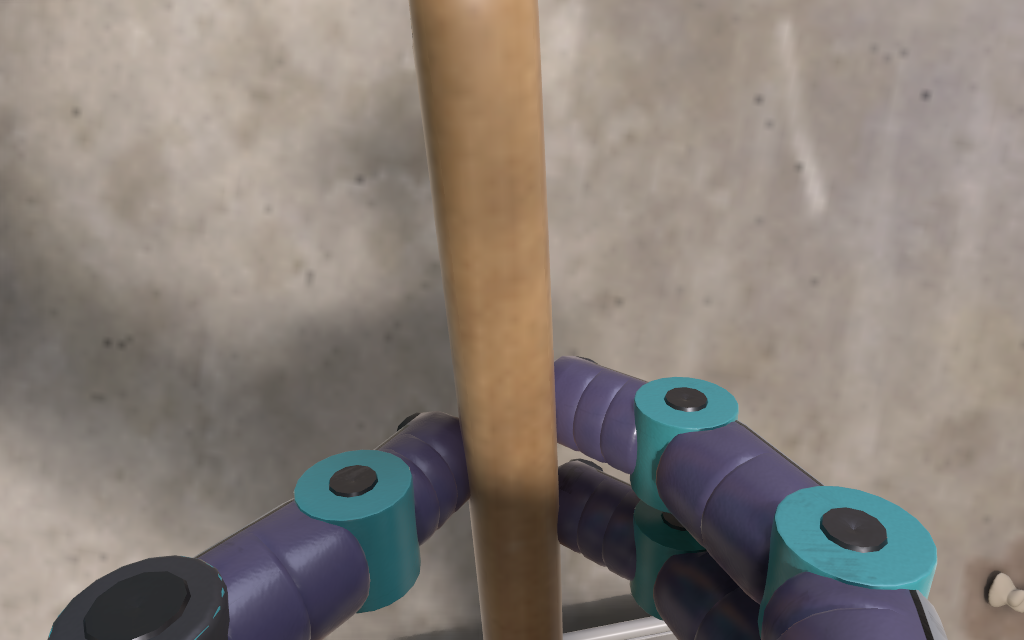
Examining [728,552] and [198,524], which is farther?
[198,524]

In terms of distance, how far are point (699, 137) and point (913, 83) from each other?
2.99 inches

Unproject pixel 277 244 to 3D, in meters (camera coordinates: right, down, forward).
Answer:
(-0.084, -0.027, 0.260)

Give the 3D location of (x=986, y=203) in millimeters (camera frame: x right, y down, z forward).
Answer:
(167, -41, 255)

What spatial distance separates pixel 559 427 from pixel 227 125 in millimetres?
205

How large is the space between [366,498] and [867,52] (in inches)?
9.54

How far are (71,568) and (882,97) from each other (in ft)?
1.11

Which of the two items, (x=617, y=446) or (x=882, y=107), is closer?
(x=617, y=446)

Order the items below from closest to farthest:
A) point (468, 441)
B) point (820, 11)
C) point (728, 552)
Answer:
point (728, 552) < point (468, 441) < point (820, 11)

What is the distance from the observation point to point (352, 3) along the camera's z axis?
0.831 feet

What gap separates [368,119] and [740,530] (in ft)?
0.70

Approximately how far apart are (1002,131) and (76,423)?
34.7 centimetres

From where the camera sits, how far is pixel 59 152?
259 mm

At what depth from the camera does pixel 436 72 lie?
7.6 centimetres

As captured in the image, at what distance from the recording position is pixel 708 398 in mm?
96

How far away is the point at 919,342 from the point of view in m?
0.26

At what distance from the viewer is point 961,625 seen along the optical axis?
0.873ft

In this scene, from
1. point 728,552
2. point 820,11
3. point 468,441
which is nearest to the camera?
point 728,552

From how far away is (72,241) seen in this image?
0.857 ft

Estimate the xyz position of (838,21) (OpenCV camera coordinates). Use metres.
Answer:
(0.113, -0.103, 0.251)

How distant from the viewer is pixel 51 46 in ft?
0.84

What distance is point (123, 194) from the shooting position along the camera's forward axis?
0.26 m

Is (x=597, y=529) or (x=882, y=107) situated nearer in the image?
(x=597, y=529)
